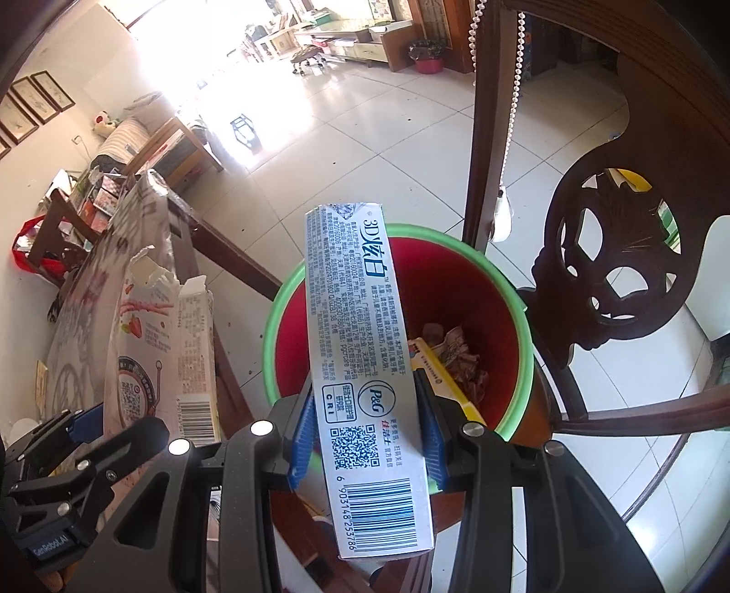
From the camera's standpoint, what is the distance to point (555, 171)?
984 mm

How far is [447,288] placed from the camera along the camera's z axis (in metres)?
0.32

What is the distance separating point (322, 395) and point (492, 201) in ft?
1.14

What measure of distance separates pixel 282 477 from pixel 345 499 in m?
0.04

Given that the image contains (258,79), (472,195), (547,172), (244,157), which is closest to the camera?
(472,195)

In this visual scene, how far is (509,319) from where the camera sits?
0.23 metres

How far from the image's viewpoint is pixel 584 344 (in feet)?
0.85

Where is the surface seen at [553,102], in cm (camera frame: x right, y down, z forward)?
(121.2, -132.4, 112.7)

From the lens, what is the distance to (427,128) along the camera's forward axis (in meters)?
1.27

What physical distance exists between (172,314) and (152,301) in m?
0.02

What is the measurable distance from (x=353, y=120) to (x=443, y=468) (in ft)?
6.09

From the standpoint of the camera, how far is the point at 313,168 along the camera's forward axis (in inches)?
54.07

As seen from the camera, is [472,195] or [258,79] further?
[258,79]

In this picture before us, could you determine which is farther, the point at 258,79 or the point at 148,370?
the point at 258,79

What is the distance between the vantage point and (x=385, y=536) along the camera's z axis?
0.08 meters

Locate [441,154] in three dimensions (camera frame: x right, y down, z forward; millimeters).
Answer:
(367, -733, 1171)

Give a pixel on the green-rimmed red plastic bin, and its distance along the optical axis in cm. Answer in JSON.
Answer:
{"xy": [515, 310], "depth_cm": 22.0}

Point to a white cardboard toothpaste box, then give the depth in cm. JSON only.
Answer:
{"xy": [365, 365], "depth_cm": 9.8}

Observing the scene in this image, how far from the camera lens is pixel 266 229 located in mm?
1290
